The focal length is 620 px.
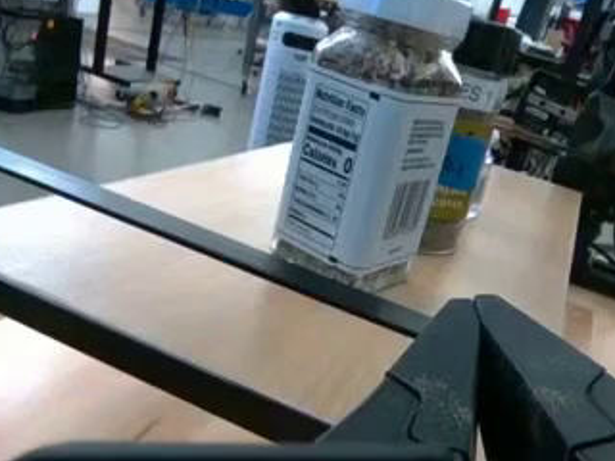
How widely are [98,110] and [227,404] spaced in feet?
13.443

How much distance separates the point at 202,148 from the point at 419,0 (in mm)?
3629

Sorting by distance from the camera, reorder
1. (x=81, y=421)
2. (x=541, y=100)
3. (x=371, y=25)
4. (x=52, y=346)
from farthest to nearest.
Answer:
(x=541, y=100) > (x=52, y=346) > (x=81, y=421) > (x=371, y=25)

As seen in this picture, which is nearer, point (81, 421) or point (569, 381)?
point (569, 381)

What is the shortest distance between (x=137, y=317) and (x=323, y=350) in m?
0.056

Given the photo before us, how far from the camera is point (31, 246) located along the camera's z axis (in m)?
0.220

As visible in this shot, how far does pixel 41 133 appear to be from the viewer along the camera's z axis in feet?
10.994

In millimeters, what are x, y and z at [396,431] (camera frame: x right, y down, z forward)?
(9, 20, 61)

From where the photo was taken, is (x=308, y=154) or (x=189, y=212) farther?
(x=189, y=212)

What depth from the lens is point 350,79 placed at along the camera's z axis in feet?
0.709

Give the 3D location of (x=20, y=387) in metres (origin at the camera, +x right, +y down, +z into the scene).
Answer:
(-0.156, 0.086, 0.376)

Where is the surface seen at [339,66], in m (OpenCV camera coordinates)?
(0.012, -0.058, 0.218)

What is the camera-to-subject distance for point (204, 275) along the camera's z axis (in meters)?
0.226

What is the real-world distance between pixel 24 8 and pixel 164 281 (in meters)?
3.866

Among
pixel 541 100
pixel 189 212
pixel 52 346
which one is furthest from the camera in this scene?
pixel 541 100

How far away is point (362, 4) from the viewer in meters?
0.208

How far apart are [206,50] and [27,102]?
1.886 metres

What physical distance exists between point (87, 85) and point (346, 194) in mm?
4460

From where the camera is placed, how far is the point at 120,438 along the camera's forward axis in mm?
363

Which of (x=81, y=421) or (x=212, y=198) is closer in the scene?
(x=212, y=198)

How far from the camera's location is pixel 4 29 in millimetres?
3555

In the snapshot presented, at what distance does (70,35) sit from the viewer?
3780 millimetres

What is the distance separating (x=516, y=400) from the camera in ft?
0.242
